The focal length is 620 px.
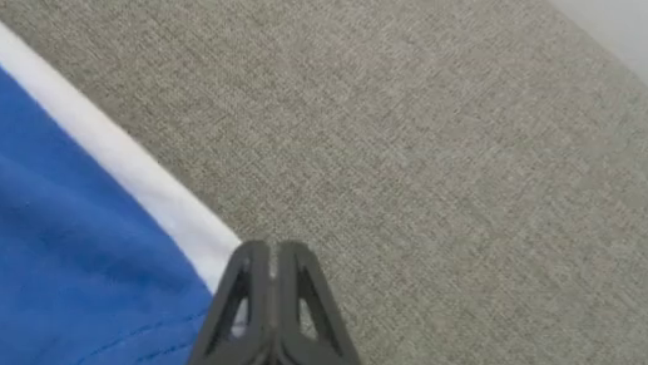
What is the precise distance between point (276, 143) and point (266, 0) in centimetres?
5.7

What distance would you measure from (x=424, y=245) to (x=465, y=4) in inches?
4.51

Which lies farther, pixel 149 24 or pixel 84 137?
pixel 149 24

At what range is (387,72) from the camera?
21.6cm

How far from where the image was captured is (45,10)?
0.176 m

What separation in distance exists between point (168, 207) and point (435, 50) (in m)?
0.130

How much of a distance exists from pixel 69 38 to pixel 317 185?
0.084m

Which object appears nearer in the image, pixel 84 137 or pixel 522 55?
pixel 84 137

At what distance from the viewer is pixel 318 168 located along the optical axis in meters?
0.186

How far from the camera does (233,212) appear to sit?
0.169 metres

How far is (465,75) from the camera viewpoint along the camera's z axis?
230mm

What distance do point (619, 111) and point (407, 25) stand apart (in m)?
0.096

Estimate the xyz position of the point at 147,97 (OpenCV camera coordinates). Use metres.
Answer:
(-0.051, -0.025, 0.175)

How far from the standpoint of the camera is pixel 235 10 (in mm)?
203

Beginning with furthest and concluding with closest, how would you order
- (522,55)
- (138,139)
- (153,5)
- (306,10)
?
(522,55) → (306,10) → (153,5) → (138,139)

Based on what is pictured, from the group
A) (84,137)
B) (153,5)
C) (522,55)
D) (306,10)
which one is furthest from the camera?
(522,55)

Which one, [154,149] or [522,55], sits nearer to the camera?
[154,149]

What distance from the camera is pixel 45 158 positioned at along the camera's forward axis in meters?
0.145

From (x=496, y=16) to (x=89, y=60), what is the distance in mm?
164

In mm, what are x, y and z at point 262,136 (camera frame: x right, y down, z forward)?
(-19, -14, 184)

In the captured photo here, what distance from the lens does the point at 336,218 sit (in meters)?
0.181

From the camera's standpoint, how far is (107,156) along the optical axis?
0.144 meters

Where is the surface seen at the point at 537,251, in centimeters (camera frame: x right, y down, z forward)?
(6.8, 2.2, 20.4)
